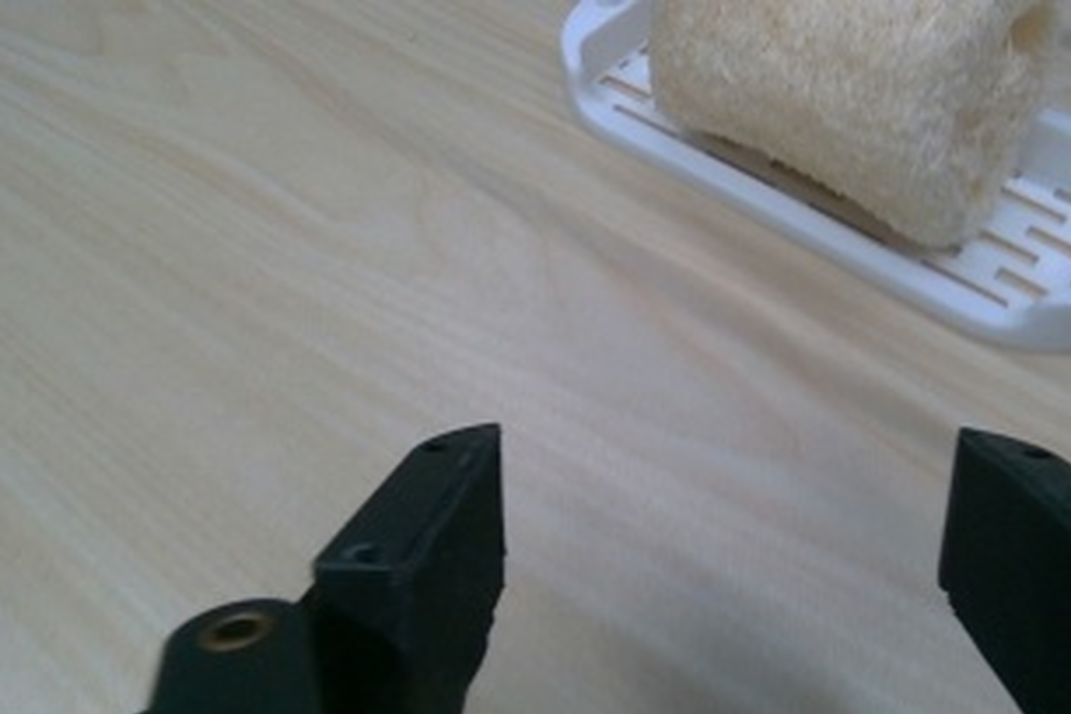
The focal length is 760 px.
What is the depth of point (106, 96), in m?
0.220
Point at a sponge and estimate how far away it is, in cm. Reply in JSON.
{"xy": [880, 92], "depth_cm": 14.7}
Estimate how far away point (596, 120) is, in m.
0.206
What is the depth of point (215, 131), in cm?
21.1
